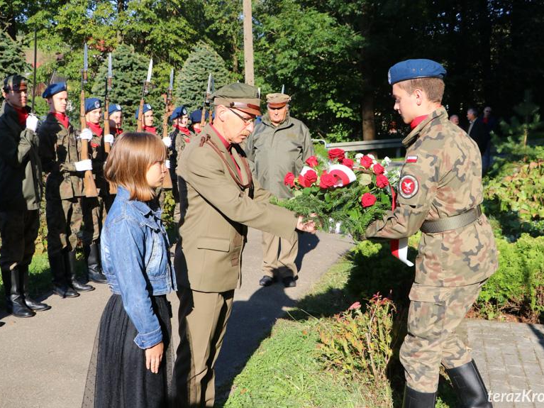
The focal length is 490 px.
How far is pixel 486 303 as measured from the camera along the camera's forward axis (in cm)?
521

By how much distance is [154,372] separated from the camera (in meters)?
2.71

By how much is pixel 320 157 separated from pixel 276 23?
934 inches

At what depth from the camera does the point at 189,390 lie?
3.26 m

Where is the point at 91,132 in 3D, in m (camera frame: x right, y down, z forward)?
(-2.36, -0.94, 6.54)

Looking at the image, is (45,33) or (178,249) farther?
(45,33)

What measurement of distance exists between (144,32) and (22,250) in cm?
2711

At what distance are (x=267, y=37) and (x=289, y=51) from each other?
910cm

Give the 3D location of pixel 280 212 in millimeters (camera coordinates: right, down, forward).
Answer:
(57, 57, 3300)

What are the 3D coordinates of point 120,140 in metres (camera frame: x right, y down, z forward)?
(-0.81, -0.34, 2.69)

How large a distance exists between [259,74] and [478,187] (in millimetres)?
31342

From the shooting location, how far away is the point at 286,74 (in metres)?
26.6

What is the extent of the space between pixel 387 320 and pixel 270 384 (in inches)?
42.2

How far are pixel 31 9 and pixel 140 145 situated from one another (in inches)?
1234

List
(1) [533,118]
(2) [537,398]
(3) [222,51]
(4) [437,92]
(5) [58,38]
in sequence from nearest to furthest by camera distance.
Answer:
(4) [437,92] < (2) [537,398] < (1) [533,118] < (5) [58,38] < (3) [222,51]

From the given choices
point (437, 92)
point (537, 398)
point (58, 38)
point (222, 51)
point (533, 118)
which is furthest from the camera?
point (222, 51)

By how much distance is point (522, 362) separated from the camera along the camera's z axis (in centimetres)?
417

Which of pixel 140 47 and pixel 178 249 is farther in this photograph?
pixel 140 47

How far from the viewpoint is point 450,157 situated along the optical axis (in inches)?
114

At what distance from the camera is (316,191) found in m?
3.46

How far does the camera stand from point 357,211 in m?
3.29

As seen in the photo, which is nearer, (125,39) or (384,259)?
(384,259)

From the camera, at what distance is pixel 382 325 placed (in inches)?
154
